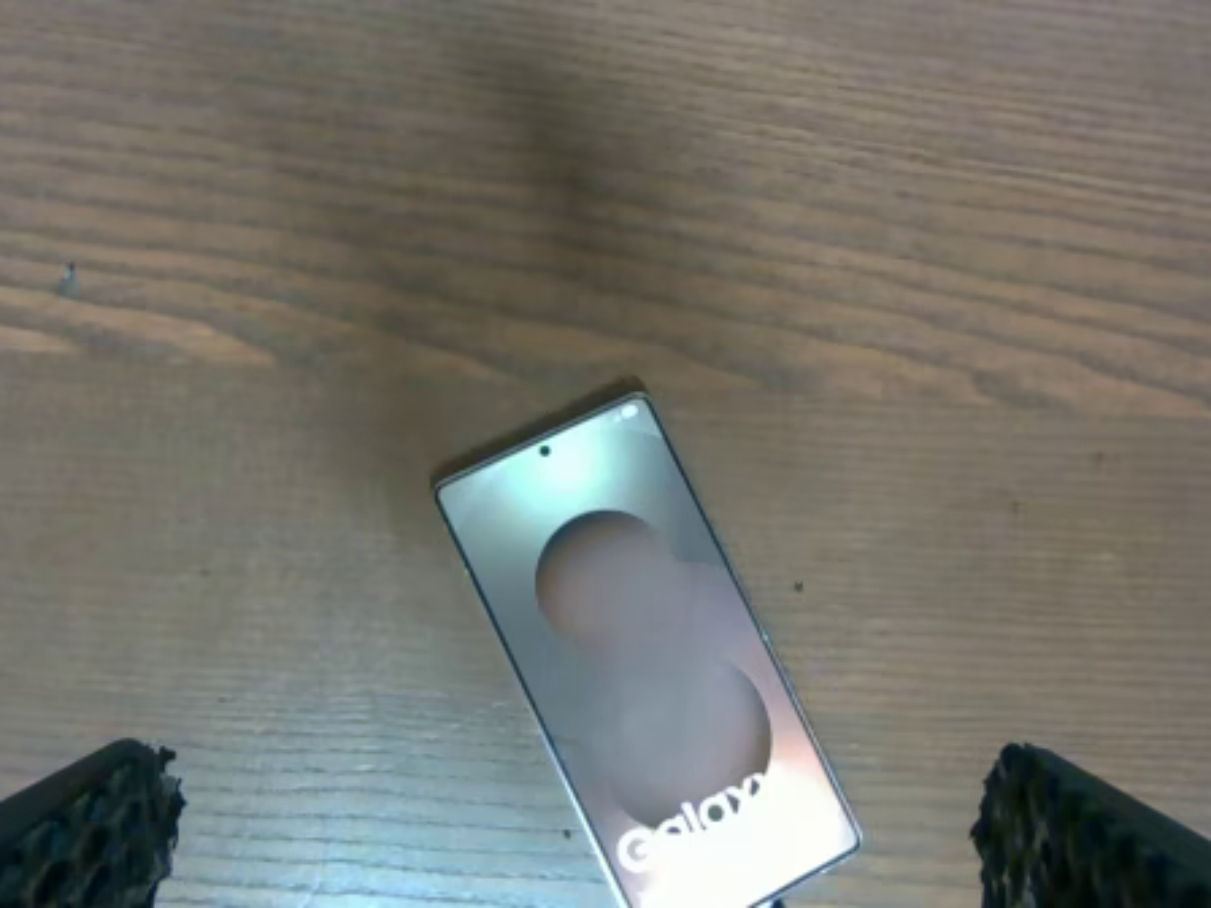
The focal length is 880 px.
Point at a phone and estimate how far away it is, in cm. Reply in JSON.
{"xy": [677, 733], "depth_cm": 27.2}
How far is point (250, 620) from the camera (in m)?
0.27
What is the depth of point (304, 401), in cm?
28.0
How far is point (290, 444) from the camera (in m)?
0.28
